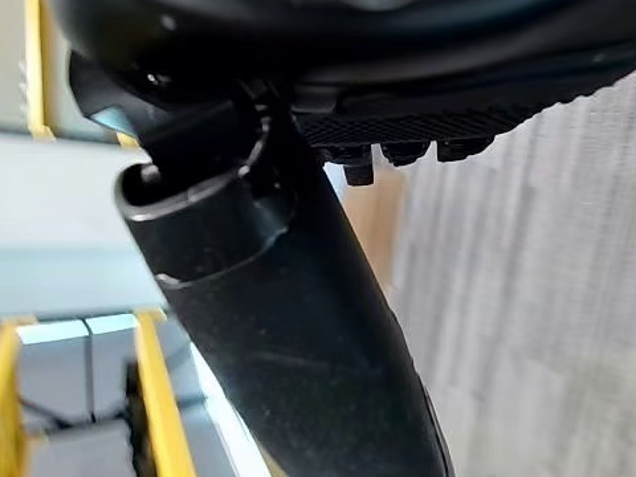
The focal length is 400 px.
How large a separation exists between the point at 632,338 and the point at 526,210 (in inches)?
11.57

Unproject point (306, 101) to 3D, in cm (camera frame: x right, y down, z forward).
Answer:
(-0.2, -2.1, 6.2)

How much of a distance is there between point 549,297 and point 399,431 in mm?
772

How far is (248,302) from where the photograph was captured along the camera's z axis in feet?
0.210

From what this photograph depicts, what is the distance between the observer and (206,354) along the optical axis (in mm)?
69

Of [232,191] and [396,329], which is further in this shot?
[396,329]

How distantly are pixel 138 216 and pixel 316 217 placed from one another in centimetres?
2.5

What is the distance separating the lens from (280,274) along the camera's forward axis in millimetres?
63

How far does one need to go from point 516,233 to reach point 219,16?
857 mm

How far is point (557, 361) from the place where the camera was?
70.4 cm

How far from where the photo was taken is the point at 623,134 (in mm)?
606

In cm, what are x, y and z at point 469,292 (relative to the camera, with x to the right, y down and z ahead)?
(35.5, 12.5, 90.8)

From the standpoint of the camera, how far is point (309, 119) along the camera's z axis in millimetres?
70

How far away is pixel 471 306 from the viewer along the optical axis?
2.963 ft

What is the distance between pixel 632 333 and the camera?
58.6 cm

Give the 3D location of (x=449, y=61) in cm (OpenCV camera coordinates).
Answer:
(1.7, -2.3, 5.1)

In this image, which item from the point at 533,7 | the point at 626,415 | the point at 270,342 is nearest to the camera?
the point at 533,7

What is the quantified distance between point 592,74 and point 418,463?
76 mm

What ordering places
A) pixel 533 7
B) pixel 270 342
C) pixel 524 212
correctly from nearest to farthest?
pixel 533 7, pixel 270 342, pixel 524 212

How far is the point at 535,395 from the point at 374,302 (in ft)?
2.769

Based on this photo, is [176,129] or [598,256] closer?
[176,129]

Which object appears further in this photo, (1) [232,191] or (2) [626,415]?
(2) [626,415]

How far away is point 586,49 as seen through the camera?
5.0 centimetres
